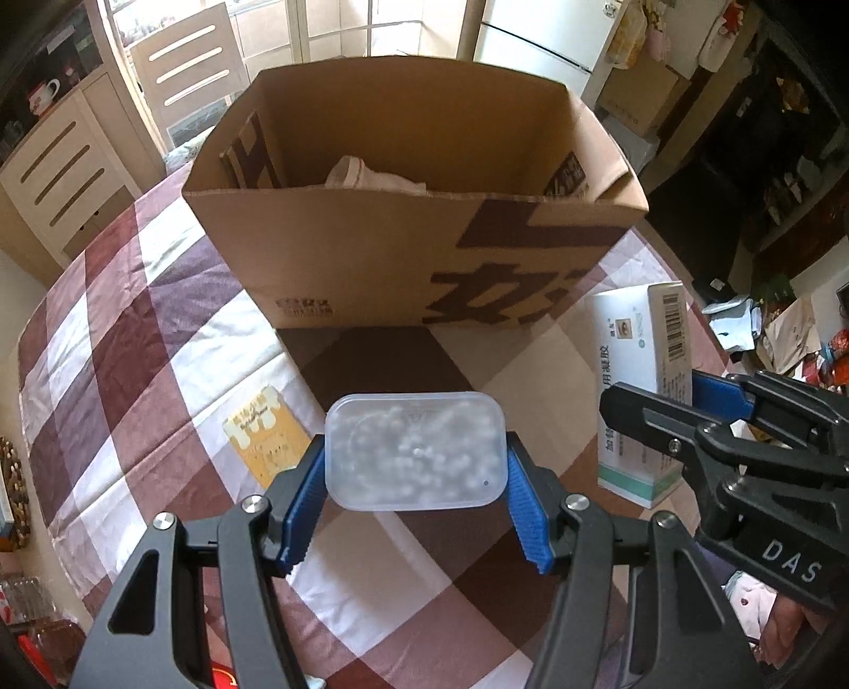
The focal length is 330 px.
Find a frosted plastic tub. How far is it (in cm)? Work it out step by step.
Location: (415, 451)
Edges: (414, 393), (417, 511)
Apparent size = √((417 − 414)² + (511 − 393)²) = 118 px
Physical size ≈ 3.9 cm
Depth = focal length × physical size / apparent size = 330 × 3.9 / 118 = 10.9 cm
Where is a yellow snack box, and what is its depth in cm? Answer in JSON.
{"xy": [266, 443], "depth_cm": 18.8}
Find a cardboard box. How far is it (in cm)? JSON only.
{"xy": [419, 212], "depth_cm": 12.0}
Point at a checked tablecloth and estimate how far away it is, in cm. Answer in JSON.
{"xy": [159, 339], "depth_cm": 24.5}
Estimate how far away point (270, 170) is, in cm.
19.5
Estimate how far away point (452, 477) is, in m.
0.099
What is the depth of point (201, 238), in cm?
28.4
